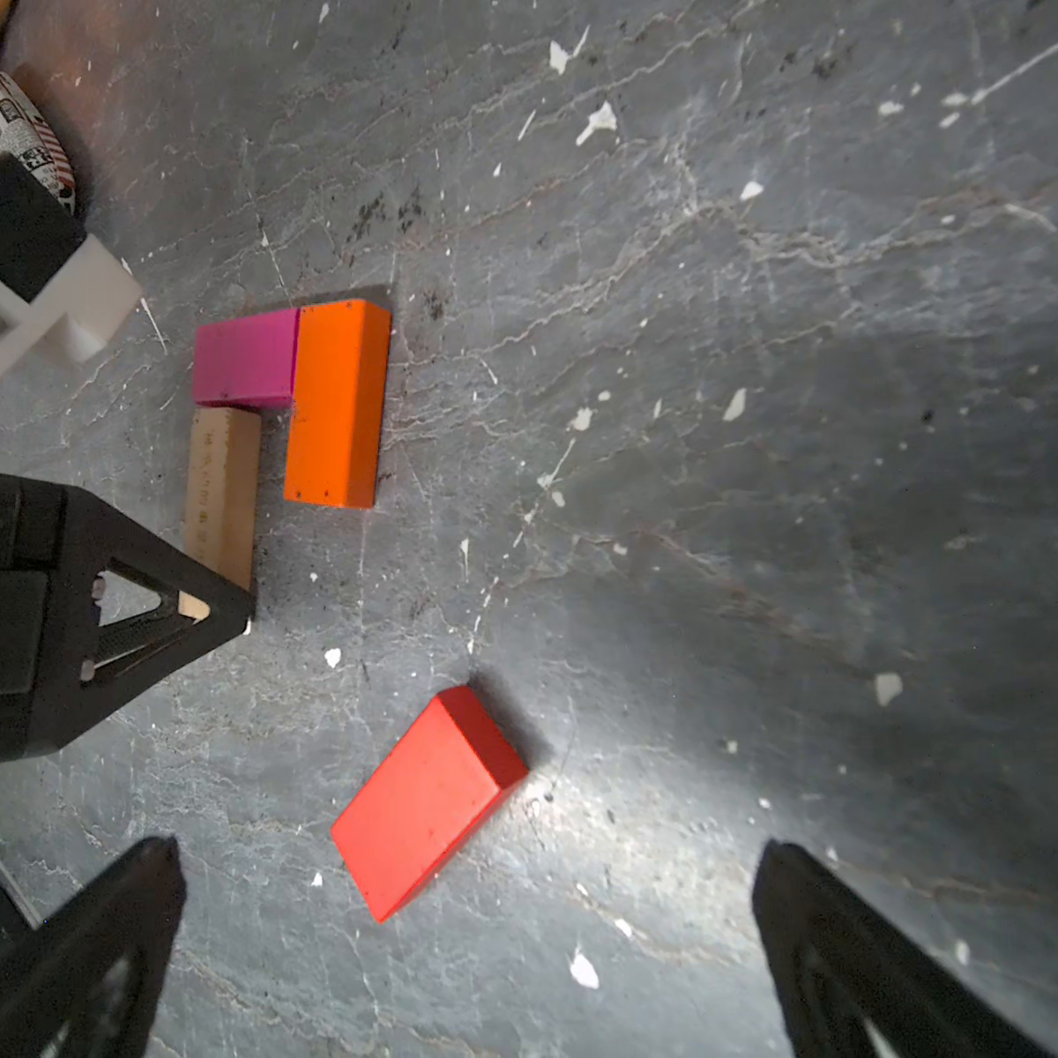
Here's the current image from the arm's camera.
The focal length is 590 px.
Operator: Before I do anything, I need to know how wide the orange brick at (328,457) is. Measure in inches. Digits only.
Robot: 1.2
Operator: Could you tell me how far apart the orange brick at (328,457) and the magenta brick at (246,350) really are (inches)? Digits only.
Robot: 2.3
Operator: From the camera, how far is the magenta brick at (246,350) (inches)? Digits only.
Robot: 8.4
